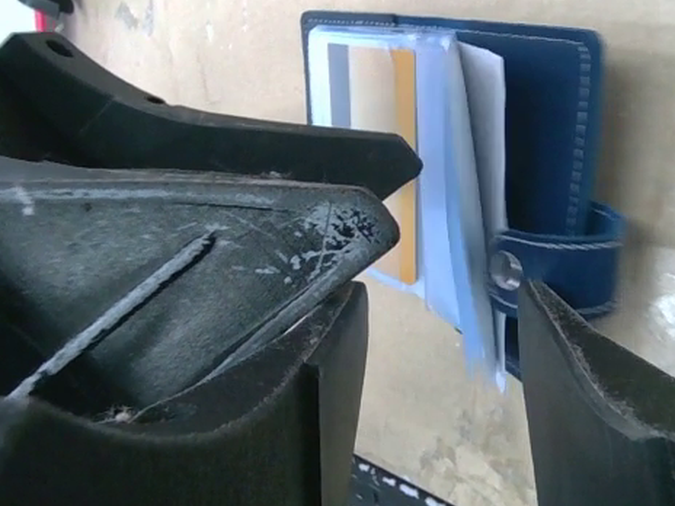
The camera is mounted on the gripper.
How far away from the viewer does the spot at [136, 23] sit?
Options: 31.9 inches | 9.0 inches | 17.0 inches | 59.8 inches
17.0 inches
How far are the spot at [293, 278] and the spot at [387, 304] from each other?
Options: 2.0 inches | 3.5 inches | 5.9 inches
5.9 inches
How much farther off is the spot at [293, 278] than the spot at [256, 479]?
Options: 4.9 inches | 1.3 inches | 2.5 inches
2.5 inches
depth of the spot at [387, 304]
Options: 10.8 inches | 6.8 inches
10.8 inches
